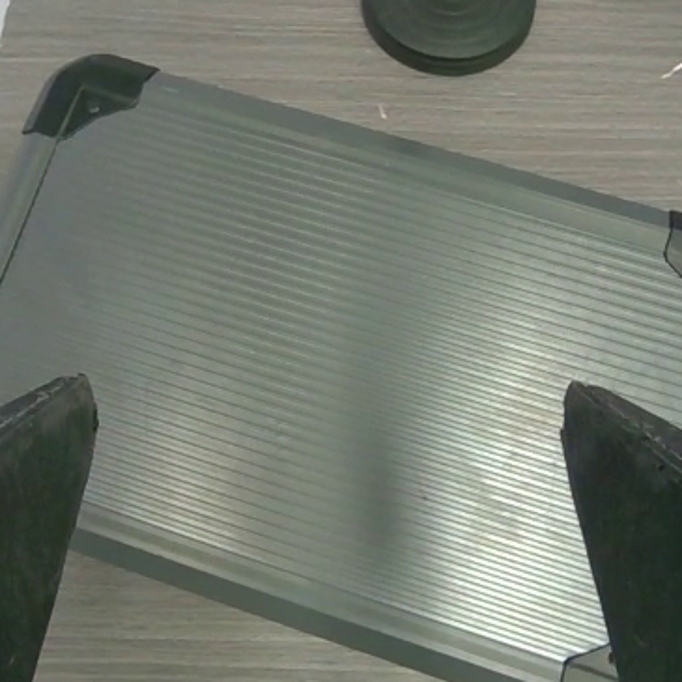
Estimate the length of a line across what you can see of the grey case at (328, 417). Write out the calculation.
Real size ≈ 20.2 cm
Opposite edges: (261, 613), (423, 147)
Size in the image = sqrt((423 - 261)^2 + (613 - 147)^2) = 493 px
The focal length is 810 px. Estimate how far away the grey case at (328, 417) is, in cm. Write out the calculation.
Distance = focal length * real size / size in the image = 810 * 20.2 / 493 = 33.2 cm
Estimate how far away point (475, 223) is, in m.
0.338
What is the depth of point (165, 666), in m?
0.392
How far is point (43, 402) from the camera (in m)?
0.126
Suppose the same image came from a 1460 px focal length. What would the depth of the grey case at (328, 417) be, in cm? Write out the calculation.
Distance = focal length * real size / size in the image = 1460 * 20.2 / 493 = 59.8 cm
